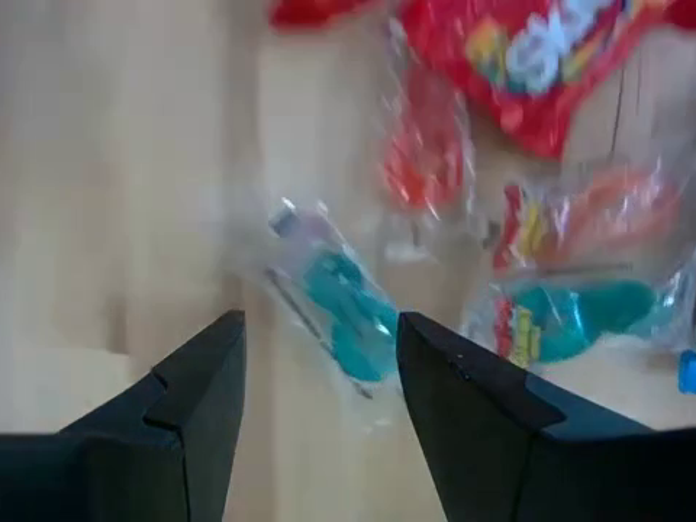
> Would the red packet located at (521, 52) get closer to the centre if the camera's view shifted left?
no
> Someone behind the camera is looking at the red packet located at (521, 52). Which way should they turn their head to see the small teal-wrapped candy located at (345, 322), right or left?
left
